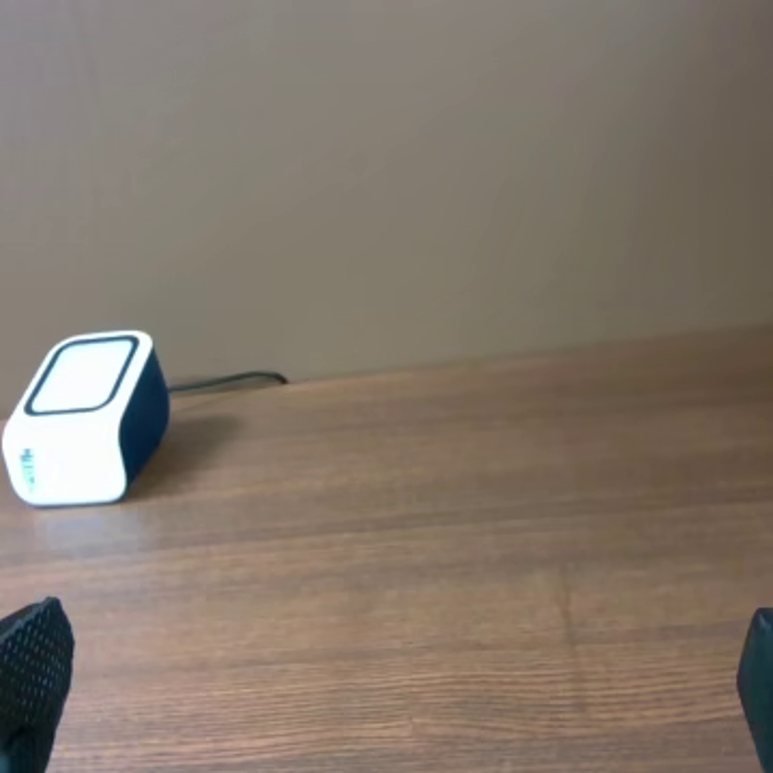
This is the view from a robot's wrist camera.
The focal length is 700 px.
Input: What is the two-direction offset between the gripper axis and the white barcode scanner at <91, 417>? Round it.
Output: left: 9 in; down: 6 in
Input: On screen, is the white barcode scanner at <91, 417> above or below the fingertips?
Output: above
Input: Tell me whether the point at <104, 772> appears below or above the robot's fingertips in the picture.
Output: below
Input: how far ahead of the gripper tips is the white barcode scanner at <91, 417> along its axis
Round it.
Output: 14 in
